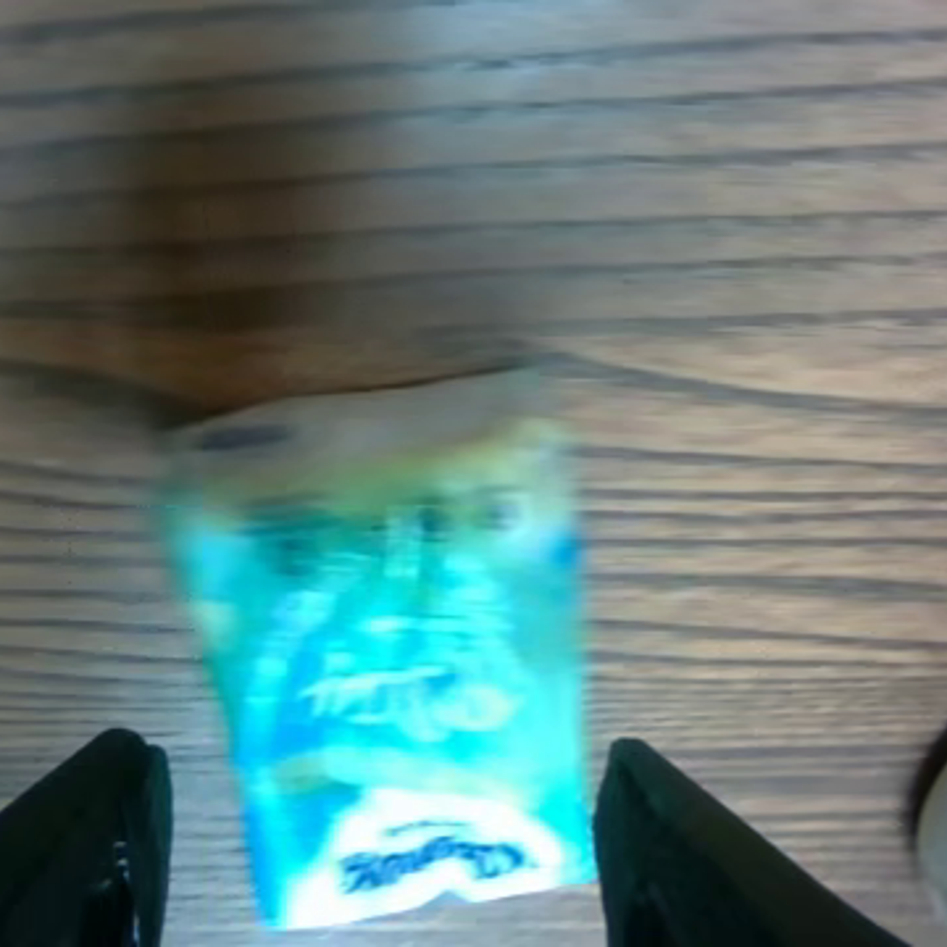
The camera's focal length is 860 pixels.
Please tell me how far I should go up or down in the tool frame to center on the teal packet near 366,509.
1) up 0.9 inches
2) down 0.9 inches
1

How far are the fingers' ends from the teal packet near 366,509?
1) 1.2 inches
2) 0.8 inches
1

